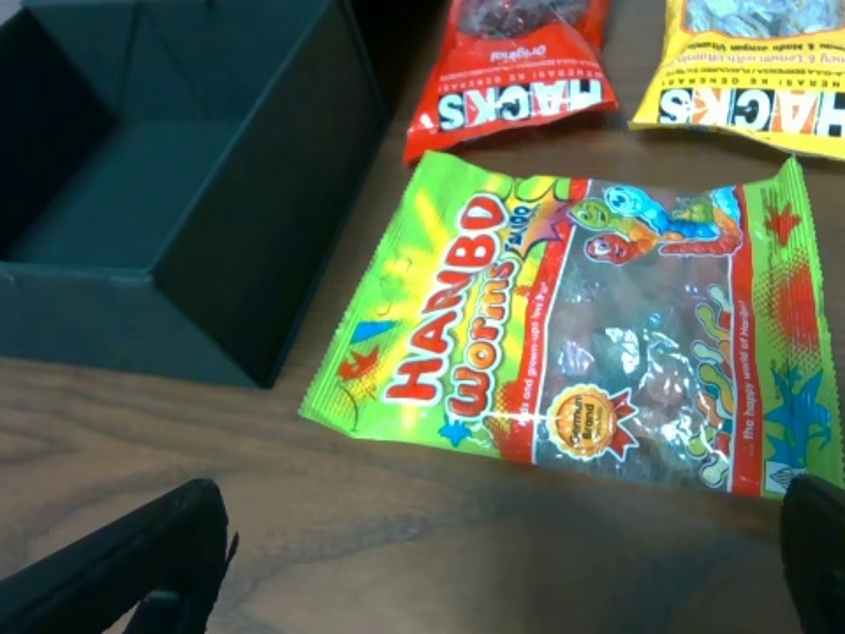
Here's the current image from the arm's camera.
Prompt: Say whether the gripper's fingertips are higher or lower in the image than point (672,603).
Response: In the image, the gripper's fingertips appear higher than point (672,603).

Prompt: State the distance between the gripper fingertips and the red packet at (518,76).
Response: Distance from the claw tips to the red packet at (518,76) is estimated at 0.26 m.

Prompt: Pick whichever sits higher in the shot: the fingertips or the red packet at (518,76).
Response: The red packet at (518,76) is higher in the shot.

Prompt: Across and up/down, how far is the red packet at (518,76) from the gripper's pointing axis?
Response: To center the red packet at (518,76) on the tool axis, the gripper moves 0.01 m right and 0.06 m up.

